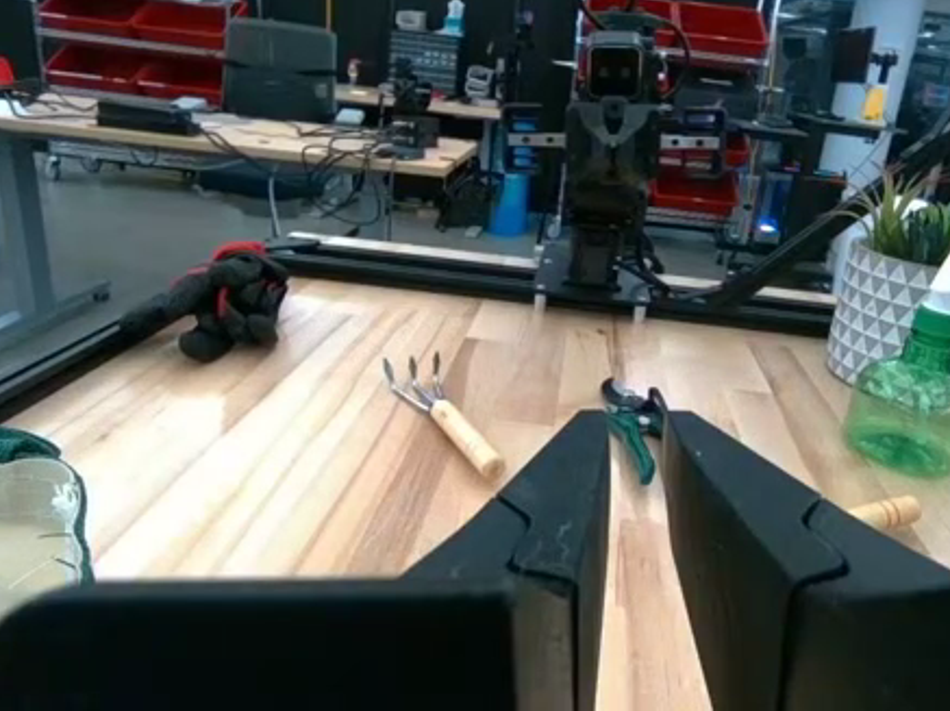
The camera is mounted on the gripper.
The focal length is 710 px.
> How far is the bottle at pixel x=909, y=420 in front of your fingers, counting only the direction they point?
about 0.342 m
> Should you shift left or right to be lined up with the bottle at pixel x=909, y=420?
right
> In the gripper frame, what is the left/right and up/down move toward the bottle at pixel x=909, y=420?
right 0.222 m and down 0.174 m
